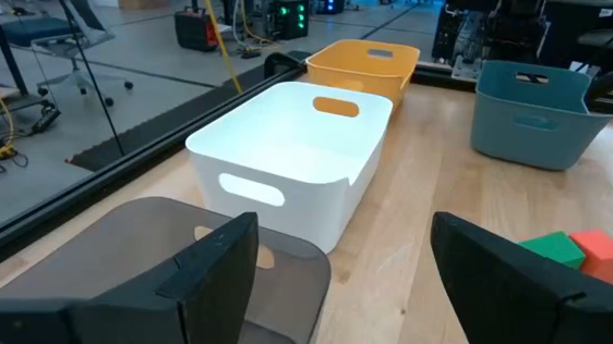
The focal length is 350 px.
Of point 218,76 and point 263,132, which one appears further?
point 218,76

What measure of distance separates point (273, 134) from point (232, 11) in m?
4.759

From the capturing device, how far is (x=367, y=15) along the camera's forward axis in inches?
204.55

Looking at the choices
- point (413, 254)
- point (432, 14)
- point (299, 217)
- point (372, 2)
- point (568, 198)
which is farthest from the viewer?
point (372, 2)

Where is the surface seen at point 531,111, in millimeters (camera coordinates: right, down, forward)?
(263, -71, 406)

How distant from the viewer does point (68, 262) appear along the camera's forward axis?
18.2cm

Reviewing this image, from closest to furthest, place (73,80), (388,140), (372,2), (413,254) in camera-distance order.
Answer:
(413,254) → (388,140) → (73,80) → (372,2)

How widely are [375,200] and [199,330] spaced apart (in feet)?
1.016

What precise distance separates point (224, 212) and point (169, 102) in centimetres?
267.6

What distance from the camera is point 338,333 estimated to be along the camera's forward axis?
232 millimetres

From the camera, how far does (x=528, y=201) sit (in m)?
0.366

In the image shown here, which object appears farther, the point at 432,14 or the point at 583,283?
the point at 432,14

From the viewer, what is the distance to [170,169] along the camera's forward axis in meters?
0.401

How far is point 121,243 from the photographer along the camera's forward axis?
203mm

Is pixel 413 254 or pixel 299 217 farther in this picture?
pixel 413 254

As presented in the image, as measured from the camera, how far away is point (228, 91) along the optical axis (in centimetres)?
296.7

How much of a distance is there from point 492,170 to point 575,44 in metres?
0.698

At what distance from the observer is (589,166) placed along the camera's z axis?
432 millimetres

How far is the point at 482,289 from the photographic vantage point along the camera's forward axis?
8.1 cm

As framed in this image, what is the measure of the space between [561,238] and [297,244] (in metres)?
0.228

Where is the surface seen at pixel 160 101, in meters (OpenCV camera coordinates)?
(-1.125, -0.544, 2.742)

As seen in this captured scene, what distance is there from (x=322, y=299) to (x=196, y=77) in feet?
11.076

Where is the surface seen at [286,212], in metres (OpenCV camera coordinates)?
(-0.015, 0.031, 0.266)
